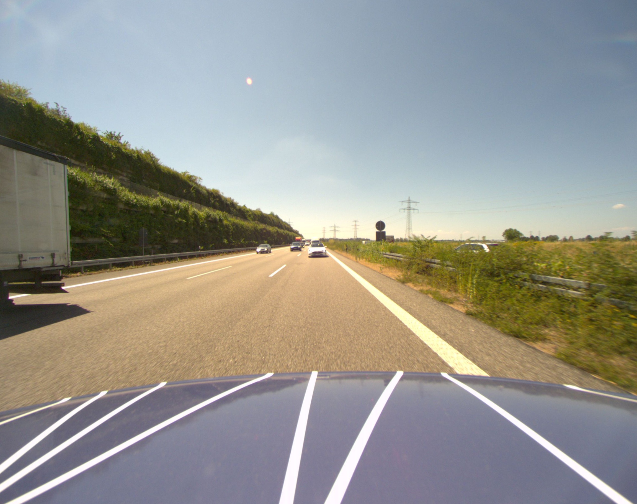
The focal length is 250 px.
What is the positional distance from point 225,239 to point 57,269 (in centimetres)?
3634

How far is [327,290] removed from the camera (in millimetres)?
8612

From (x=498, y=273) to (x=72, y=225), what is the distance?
11.3 m

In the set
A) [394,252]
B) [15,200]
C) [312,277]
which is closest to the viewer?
[15,200]

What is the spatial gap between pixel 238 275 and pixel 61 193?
25.0 feet

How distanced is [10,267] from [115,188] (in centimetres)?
1895

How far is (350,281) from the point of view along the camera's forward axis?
10044 millimetres

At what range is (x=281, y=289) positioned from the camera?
354 inches

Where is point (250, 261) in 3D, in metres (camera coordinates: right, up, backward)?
(-6.29, -0.82, -23.10)

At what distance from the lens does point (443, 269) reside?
7.43m

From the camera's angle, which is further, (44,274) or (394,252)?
(394,252)

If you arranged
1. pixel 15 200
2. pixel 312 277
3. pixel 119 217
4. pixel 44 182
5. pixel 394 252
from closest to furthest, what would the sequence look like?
pixel 15 200 → pixel 44 182 → pixel 312 277 → pixel 394 252 → pixel 119 217

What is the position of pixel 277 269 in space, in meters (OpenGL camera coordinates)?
(-2.59, -1.05, -15.68)

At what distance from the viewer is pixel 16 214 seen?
18.5ft

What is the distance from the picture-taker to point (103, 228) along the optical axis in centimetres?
1876

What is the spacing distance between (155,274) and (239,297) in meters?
10.00

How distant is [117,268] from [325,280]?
18.0 metres

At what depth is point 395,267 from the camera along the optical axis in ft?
43.8

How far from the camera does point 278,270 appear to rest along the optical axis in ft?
49.5

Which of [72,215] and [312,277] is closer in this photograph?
[72,215]

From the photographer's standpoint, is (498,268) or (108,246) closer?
(498,268)

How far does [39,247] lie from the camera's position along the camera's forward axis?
6.14 metres

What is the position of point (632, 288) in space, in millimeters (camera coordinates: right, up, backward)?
(4416, -506, -3623)
